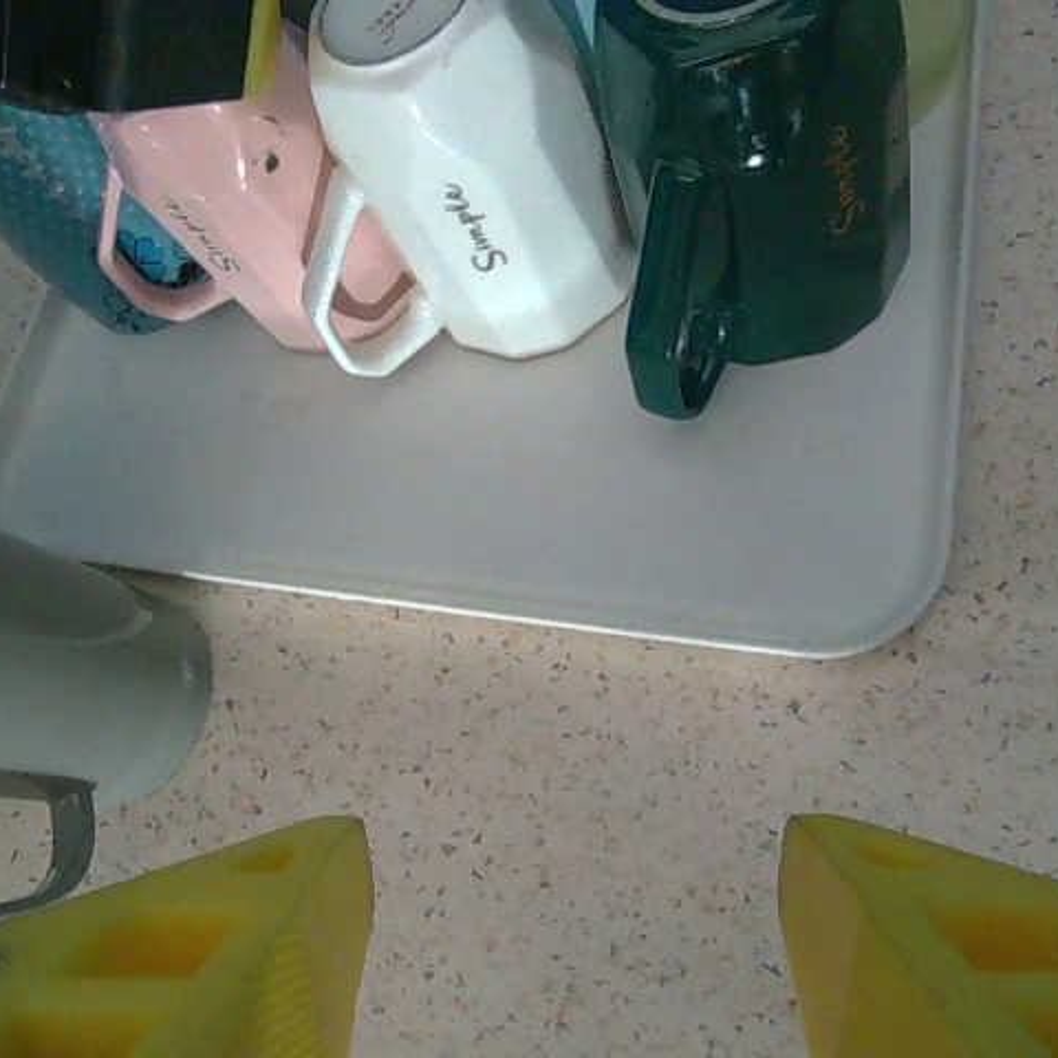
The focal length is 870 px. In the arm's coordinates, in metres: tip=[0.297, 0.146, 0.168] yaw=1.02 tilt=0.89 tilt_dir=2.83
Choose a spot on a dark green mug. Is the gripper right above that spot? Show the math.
Dark green mug: pixel (768, 179)
Spot straight below the gripper: (740, 883)
Offset right in the image ≈ 0.031 m
Offset up in the image ≈ 0.156 m
Image right, in the arm's axes = (cos(yaw), sin(yaw)) = (cos(1.02), sin(1.02)) = (0.523, 0.852)
Image up, in the arm's axes = (-sin(yaw), cos(yaw)) = (-0.852, 0.523)
Move = offset right × image right + offset up × image up = 0.031 × (0.523, 0.852) + 0.156 × (-0.852, 0.523) = (-0.117, 0.108) m
New position = tip + move = (0.297, 0.146) + (-0.117, 0.108) = (0.180, 0.254) m
Length of the move = √((-0.117)² + 0.108²) = 0.159 m
Lined up (within 0.02 m)? 0.159 ≥ 0.02, so no
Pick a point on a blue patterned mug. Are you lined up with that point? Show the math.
Blue patterned mug: pixel (7, 199)
Spot straight below the gripper: (740, 883)
Offset right in the image ≈ -0.229 m
Offset up in the image ≈ 0.229 m
Image right, in the arm's axes = (cos(yaw), sin(yaw)) = (cos(1.02), sin(1.02)) = (0.523, 0.852)
Image up, in the arm's axes = (-sin(yaw), cos(yaw)) = (-0.852, 0.523)
Move = offset right × image right + offset up × image up = -0.229 × (0.523, 0.852) + 0.229 × (-0.852, 0.523) = (-0.315, -0.075) m
New position = tip + move = (0.297, 0.146) + (-0.315, -0.075) = (-0.018, 0.071) m
Length of the move = √((-0.315)² + (-0.075)²) = 0.324 m
Lined up (within 0.02 m)? 0.324 ≥ 0.02, so no
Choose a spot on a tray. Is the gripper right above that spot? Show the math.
Tray: pixel (514, 508)
Spot straight below the gripper: (740, 883)
Offset right in the image ≈ -0.063 m
Offset up in the image ≈ 0.118 m
Image right, in the arm's axes = (cos(yaw), sin(yaw)) = (cos(1.02), sin(1.02)) = (0.523, 0.852)
Image up, in the arm's axes = (-sin(yaw), cos(yaw)) = (-0.852, 0.523)
Move = offset right × image right + offset up × image up = -0.063 × (0.523, 0.852) + 0.118 × (-0.852, 0.523) = (-0.133, 0.008) m
New position = tip + move = (0.297, 0.146) + (-0.133, 0.008) = (0.164, 0.154) m
Length of the move = √((-0.133)² + 0.008²) = 0.133 m
Lined up (within 0.02 m)? 0.133 ≥ 0.02, so no
